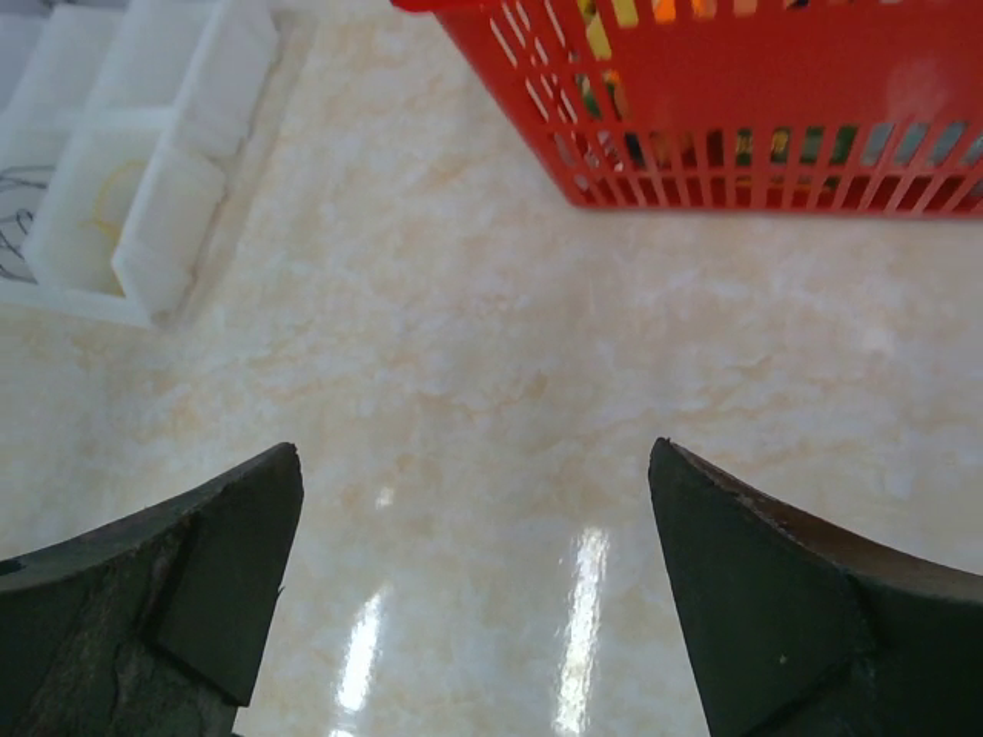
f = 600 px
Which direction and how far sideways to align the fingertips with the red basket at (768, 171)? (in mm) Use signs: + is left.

-163

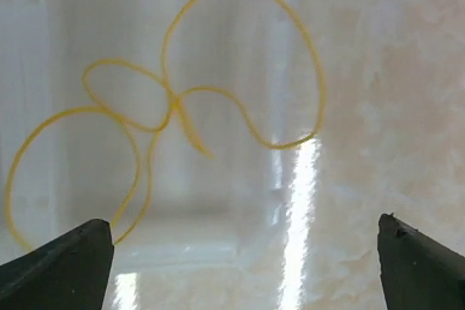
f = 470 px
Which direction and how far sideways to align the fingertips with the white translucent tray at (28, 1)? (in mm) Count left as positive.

91

